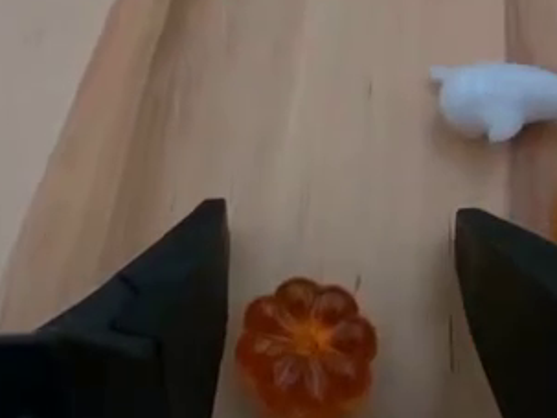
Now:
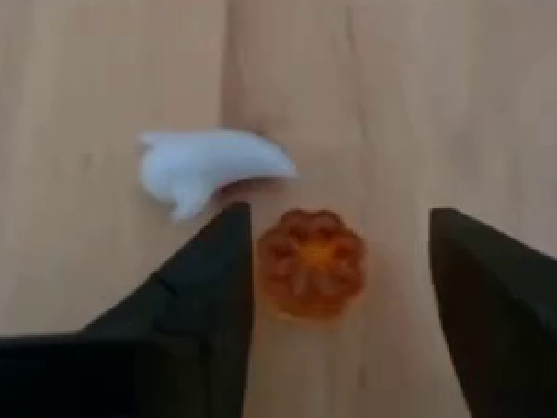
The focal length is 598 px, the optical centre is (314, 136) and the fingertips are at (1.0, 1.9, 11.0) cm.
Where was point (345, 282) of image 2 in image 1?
out of view
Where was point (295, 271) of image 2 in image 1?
out of view
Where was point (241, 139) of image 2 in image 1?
[550, 73]
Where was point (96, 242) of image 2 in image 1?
[383, 167]
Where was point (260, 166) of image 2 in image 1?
out of view
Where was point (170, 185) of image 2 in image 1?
[477, 112]
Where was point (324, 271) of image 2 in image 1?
out of view
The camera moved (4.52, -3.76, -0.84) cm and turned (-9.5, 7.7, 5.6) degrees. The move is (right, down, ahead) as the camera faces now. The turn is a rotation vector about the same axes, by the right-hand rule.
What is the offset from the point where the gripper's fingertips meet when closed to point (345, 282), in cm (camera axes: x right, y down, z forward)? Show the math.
In image 1: out of view, so can't triangulate
Depth: about 12.6 cm
Right of the camera = (x - centre x) * depth / focal length = (345 - 314) * 12.6 / 598 = 0.7 cm
Down from the camera = (y - centre y) * depth / focal length = (282 - 136) * 12.6 / 598 = 3.1 cm
From the fingertips = (right, down, depth) - fingertips = (0.7, 3.1, 12.6) - (1.0, 1.9, 11.0) = (-0.3, 1.2, 1.6) cm
Would closing now pinch that exact spot? maybe
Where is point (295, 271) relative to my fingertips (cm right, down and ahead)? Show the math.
In image 1: out of view, so can't triangulate
Depth: about 12.6 cm
Right of the camera = (x - centre x) * depth / focal length = (295 - 314) * 12.6 / 598 = -0.4 cm
Down from the camera = (y - centre y) * depth / focal length = (271 - 136) * 12.6 / 598 = 2.8 cm
From the fingertips = (right, down, depth) - fingertips = (-0.4, 2.8, 12.6) - (1.0, 1.9, 11.0) = (-1.4, 0.9, 1.6) cm
Would closing now pinch that exact spot? maybe
